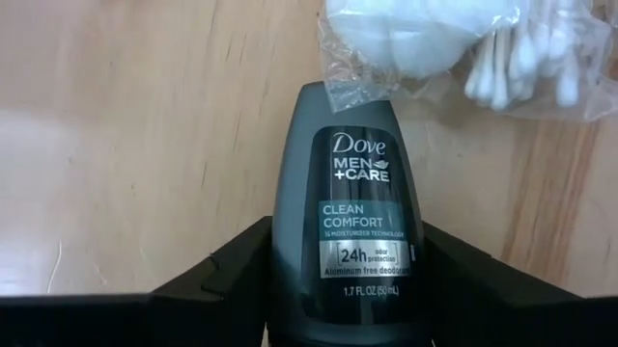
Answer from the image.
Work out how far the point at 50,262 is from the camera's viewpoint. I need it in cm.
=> 12.1 cm
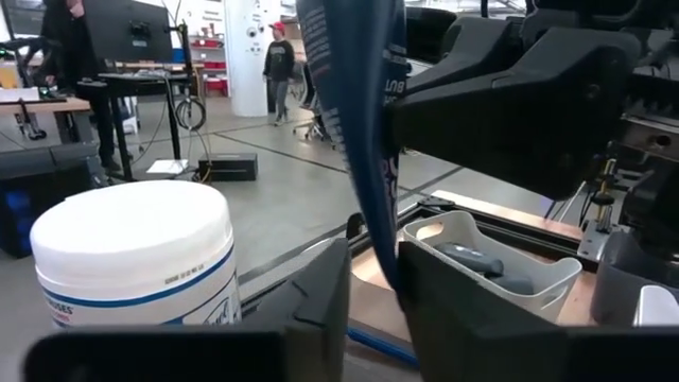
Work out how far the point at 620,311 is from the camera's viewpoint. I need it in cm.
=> 41.0 cm
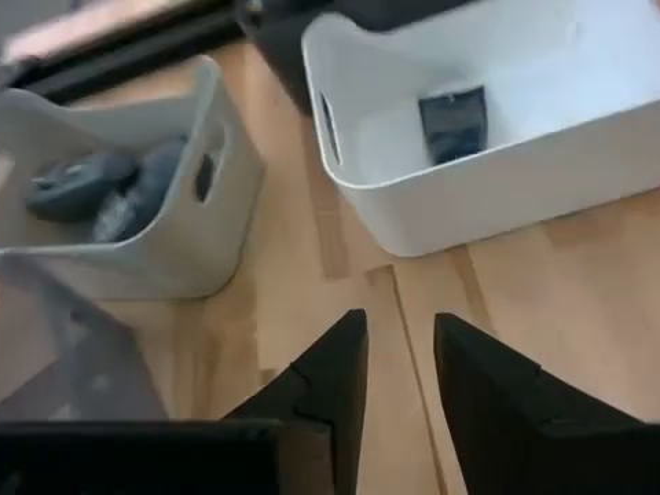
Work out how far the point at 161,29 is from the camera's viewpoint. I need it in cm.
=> 45.5 cm
